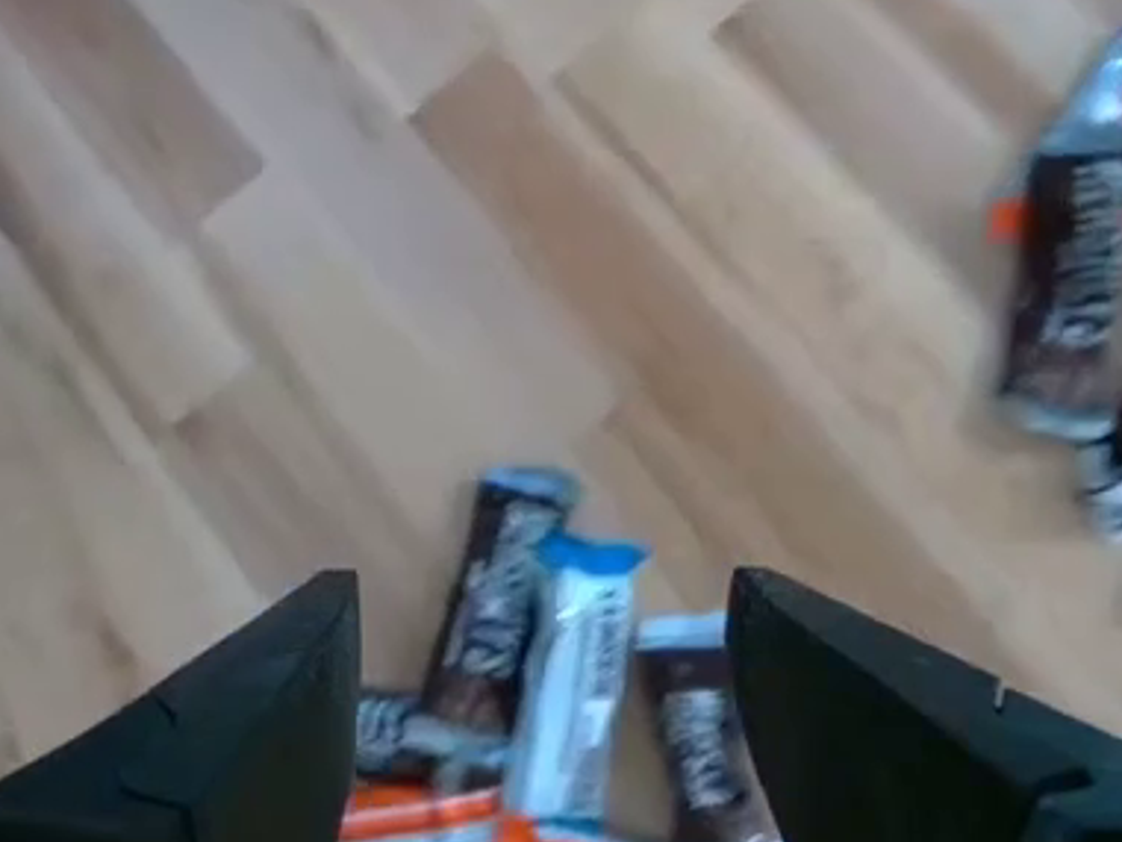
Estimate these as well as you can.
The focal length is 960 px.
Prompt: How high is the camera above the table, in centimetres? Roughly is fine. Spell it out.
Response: twenty-nine centimetres

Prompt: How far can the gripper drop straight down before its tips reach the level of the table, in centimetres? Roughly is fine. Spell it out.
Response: eighteen centimetres

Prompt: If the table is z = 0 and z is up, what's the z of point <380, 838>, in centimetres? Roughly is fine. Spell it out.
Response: two centimetres

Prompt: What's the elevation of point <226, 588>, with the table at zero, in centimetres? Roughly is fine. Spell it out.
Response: zero centimetres

